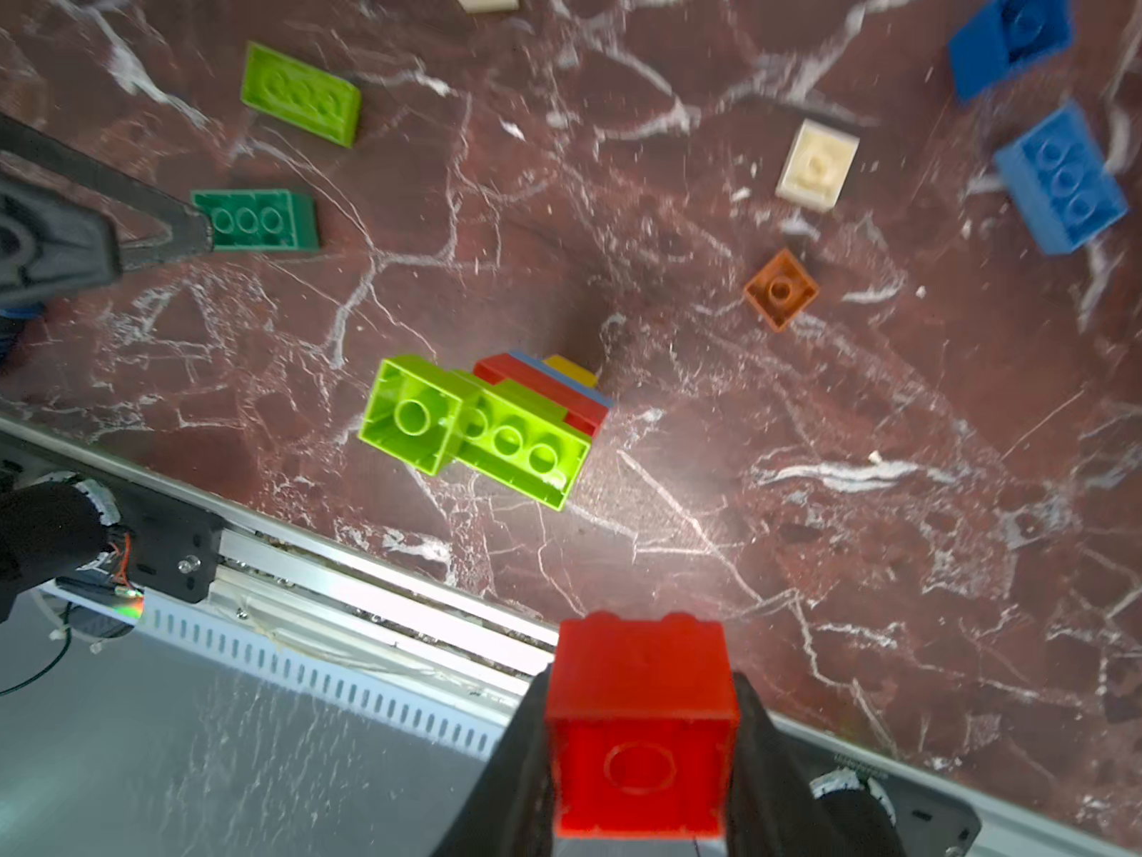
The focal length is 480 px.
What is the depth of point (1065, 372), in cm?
30.1
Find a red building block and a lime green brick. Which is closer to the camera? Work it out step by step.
Red building block: pixel (642, 712), depth ≈ 7.8 cm
Lime green brick: pixel (289, 91), depth ≈ 28.8 cm
Compare the depths: 7.8 < 28.8
Answer: red building block
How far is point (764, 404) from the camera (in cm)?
31.9
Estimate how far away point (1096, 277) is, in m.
0.289
